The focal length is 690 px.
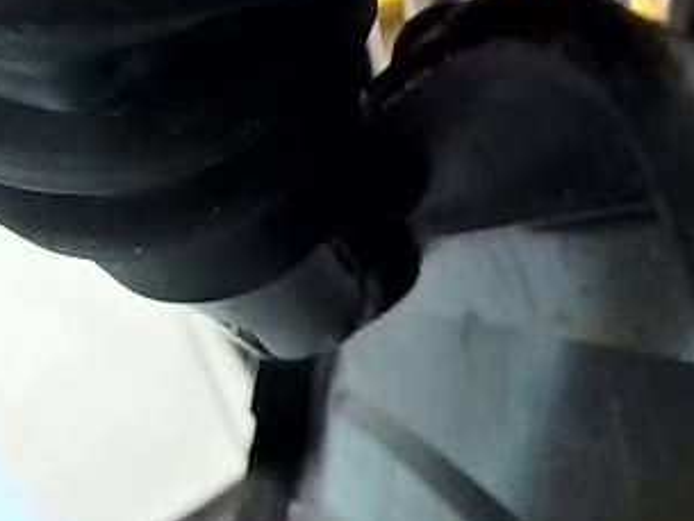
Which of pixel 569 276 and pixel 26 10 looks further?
pixel 569 276

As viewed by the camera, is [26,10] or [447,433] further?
[447,433]

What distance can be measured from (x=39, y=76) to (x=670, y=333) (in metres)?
0.056

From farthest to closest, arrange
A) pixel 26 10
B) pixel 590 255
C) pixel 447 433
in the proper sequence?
pixel 447 433 > pixel 590 255 > pixel 26 10

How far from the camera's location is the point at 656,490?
0.060m

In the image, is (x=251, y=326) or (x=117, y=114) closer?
(x=117, y=114)

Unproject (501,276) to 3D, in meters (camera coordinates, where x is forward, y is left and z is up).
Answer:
(0.085, -0.020, -0.002)

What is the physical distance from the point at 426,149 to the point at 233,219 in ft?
0.088

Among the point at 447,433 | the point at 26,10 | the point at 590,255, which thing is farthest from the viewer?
the point at 447,433

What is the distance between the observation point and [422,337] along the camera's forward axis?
4.22 inches

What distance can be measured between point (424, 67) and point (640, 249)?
3.6 cm

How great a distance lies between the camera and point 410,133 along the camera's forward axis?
0.284 ft

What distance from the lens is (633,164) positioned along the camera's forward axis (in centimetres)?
6.1

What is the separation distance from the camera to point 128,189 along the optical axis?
0.222 ft

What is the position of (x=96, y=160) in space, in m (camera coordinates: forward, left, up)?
(0.063, 0.021, 0.009)

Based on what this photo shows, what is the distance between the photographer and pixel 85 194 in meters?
0.068

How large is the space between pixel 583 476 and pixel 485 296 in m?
0.026

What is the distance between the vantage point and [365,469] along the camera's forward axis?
0.419 ft

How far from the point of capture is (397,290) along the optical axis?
9.7 centimetres

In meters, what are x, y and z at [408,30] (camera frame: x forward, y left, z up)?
(0.094, -0.009, 0.032)

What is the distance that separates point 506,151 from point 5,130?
0.049 meters

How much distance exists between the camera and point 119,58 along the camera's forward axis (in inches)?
2.19
